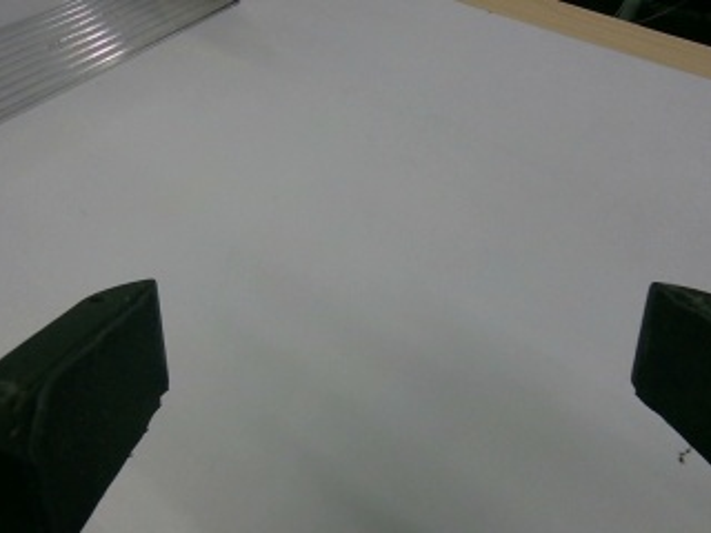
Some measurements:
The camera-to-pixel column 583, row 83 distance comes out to 12 inches.
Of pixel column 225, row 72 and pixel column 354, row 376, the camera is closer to pixel column 354, row 376.
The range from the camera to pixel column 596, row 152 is 10 inches.
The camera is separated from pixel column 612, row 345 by 8 inches.
